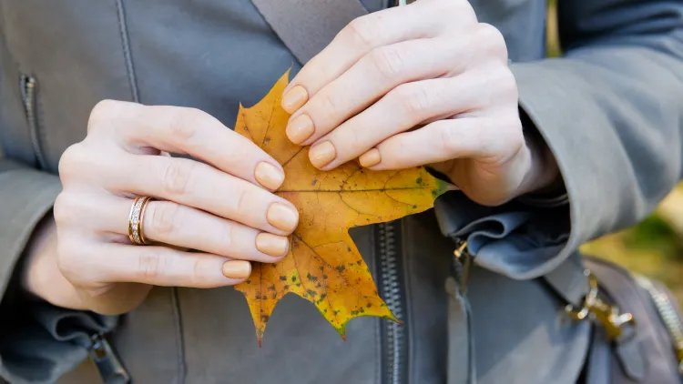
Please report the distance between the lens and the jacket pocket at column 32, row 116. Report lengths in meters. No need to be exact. 0.37 meters
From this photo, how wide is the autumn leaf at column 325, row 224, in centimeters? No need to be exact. 10 centimeters
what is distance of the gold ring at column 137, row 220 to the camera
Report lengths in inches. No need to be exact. 12 inches
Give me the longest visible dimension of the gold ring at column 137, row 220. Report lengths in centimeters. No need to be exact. 2 centimeters
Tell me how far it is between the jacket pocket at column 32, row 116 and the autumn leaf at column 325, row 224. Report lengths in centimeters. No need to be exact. 16 centimeters
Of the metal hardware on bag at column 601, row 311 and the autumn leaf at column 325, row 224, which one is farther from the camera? The metal hardware on bag
